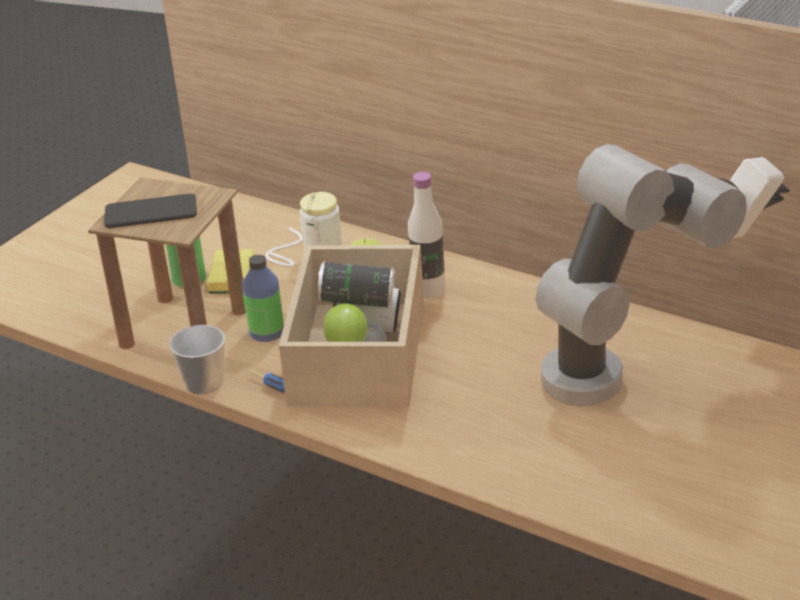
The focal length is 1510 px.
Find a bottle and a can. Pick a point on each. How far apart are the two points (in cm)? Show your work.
Bottle: pixel (427, 236), depth ≈ 260.7 cm
Can: pixel (356, 284), depth ≈ 247.1 cm
Gap across the image ≈ 14.6 cm
Depth gap = 260.7 − 247.1 = 13.6 cm
Total distance = √(gap across the image² + depth gap²) = √(14.6² + 13.6²) = 20.0 cm
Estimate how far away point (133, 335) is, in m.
2.608
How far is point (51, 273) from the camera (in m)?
2.829
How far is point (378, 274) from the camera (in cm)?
247.7
